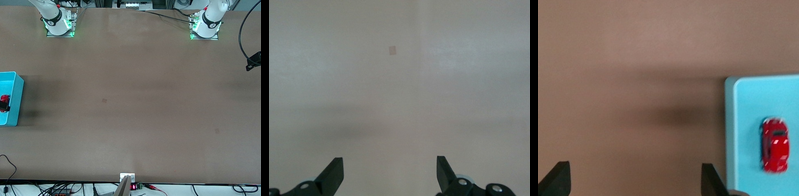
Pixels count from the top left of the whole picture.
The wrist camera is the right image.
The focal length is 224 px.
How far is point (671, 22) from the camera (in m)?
0.43
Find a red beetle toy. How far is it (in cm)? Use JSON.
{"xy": [775, 144], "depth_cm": 41.2}
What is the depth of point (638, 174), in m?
0.48
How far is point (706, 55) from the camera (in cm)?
43.4
